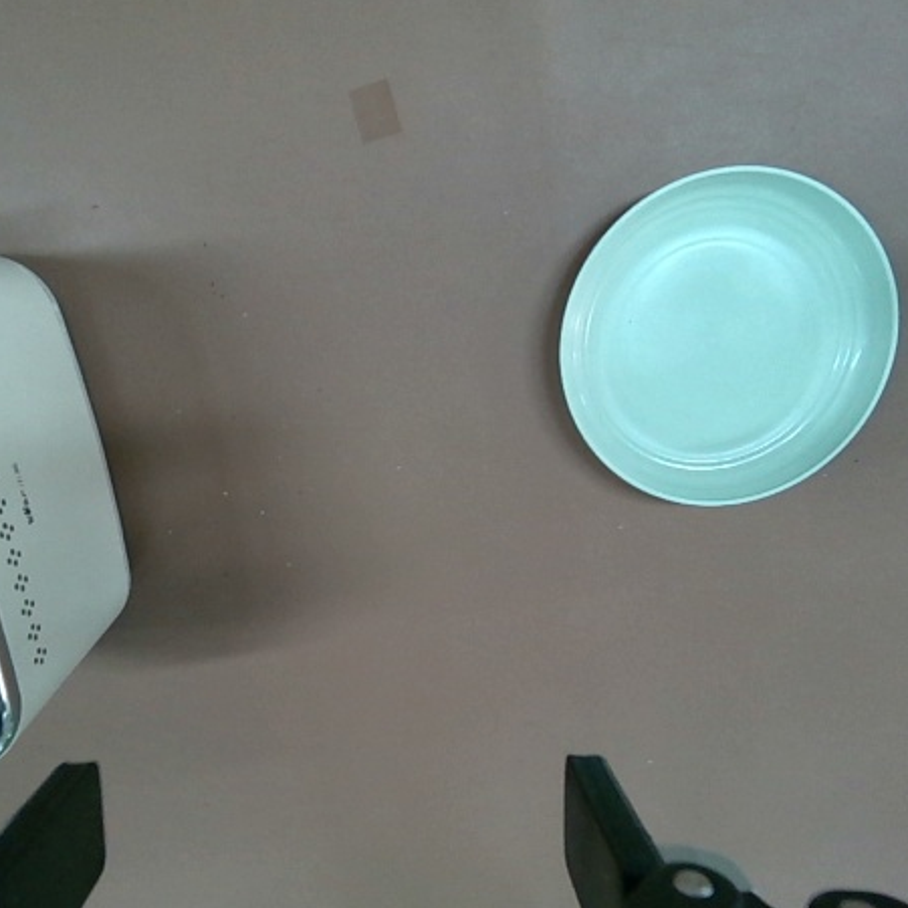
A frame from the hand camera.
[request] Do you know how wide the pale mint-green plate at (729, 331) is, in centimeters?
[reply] Roughly 20.0 cm.
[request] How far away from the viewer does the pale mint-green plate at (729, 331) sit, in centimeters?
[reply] Roughly 47.6 cm.
